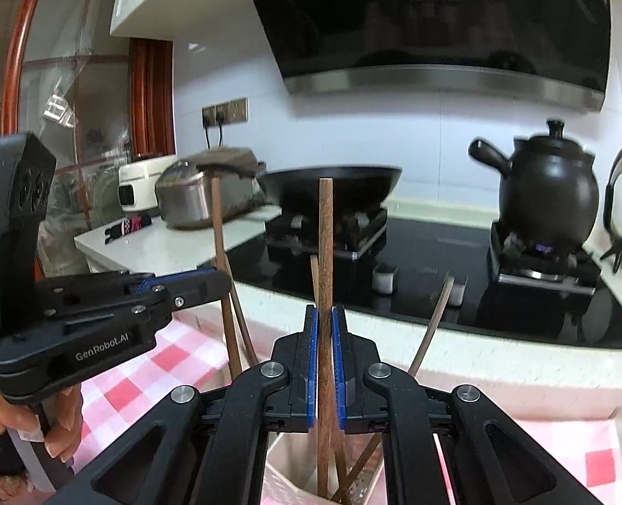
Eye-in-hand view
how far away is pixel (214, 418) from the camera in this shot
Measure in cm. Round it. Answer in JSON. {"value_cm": 7}
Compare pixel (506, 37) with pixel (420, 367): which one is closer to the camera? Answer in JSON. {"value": "pixel (420, 367)"}
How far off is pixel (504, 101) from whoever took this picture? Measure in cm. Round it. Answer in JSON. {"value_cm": 55}
